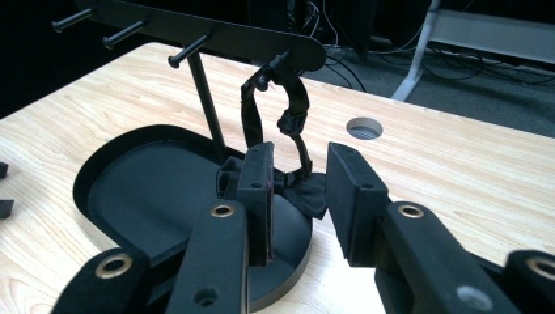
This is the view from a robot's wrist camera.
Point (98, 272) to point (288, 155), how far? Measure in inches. Roughly 13 in in a straight line.
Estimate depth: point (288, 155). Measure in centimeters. Looks like 37 cm.
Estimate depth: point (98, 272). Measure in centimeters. Somewhere near 5 cm.
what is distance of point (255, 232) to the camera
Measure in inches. Depth: 3 in.
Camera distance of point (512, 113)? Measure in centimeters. About 135 cm from the camera.
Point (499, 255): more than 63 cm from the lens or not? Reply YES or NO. NO.
